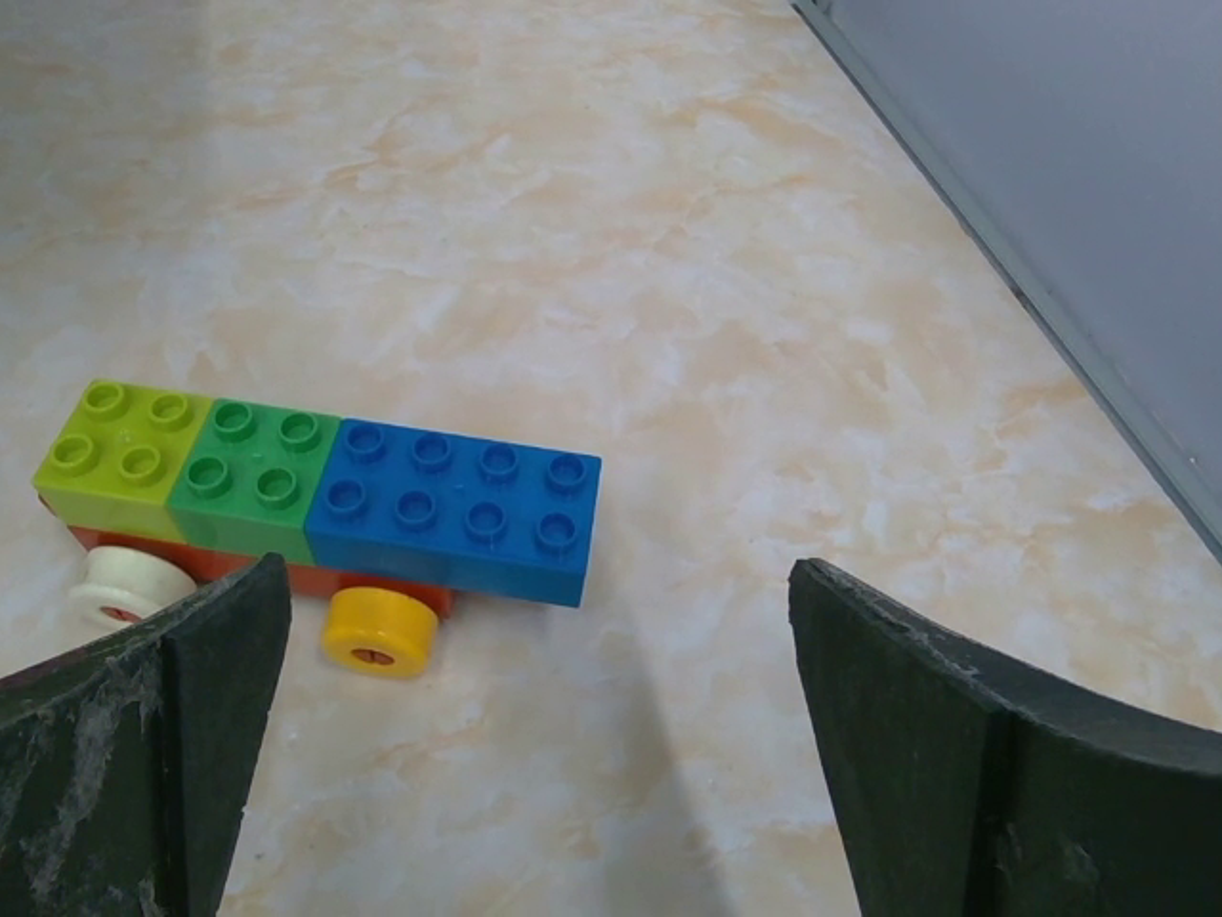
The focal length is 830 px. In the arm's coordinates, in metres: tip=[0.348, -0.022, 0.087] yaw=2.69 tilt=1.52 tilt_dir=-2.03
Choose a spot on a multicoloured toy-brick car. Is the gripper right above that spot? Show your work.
Multicoloured toy-brick car: at (193, 482)
Spot straight below the gripper: (531, 727)
Error right in the picture: about -0.077 m
Error up in the picture: about 0.035 m
Picture right, in the arm's axes = (cos(yaw), sin(yaw)) = (cos(2.69), sin(2.69)) = (-0.900, 0.436)
Picture up, in the arm's axes = (-sin(yaw), cos(yaw)) = (-0.436, -0.900)
Move = error right * picture right + error up * picture up = -0.077 * (-0.900, 0.436) + 0.035 * (-0.436, -0.900) = (0.054, -0.065) m
New position = tip + move = (0.348, -0.022) + (0.054, -0.065) = (0.402, -0.087) m
Length of the move = sqrt(0.054^2 + (-0.065)^2) = 0.085 m
Lined up (within 0.02 m)? 0.085 >= 0.02, so no
